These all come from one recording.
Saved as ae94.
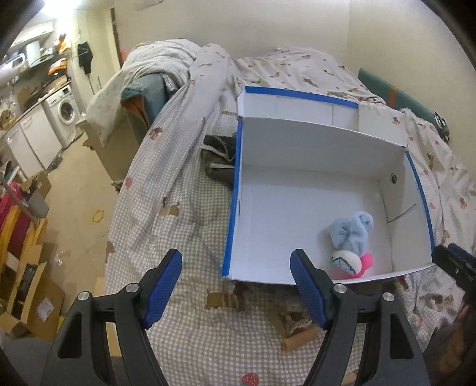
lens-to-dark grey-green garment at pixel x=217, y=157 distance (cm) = 40.5
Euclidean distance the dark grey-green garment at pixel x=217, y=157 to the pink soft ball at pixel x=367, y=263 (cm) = 37.0
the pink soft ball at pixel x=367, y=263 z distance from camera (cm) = 23.2
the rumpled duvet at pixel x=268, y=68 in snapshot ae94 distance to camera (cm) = 92.4
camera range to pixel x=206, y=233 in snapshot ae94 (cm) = 32.5
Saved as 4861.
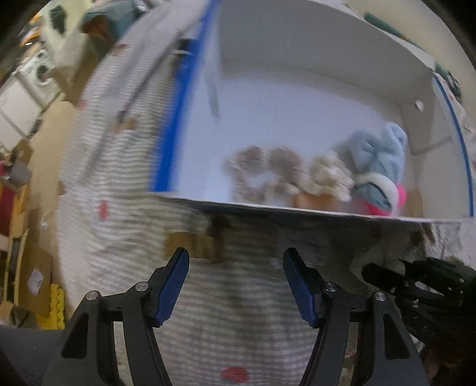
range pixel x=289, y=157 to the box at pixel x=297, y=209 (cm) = 12.2
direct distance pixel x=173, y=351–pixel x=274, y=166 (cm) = 19.7
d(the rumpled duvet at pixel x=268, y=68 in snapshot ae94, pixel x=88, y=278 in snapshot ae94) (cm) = 162.0
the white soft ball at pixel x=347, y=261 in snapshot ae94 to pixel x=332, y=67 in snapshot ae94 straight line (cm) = 135.5
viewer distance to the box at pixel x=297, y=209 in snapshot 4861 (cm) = 6.7
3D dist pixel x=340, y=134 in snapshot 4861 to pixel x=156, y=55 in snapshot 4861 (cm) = 35.5
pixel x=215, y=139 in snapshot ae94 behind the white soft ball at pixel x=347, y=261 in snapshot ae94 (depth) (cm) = 19.6
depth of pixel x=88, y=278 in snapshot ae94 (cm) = 68.0
